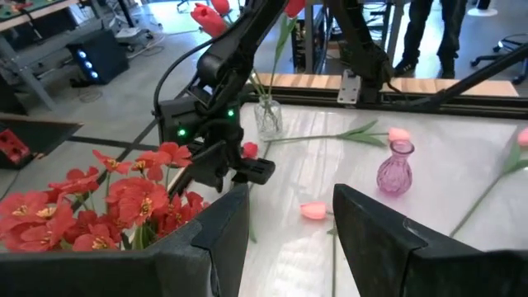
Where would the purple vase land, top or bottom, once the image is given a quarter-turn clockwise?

Bottom.

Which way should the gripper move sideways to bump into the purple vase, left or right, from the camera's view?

Right.

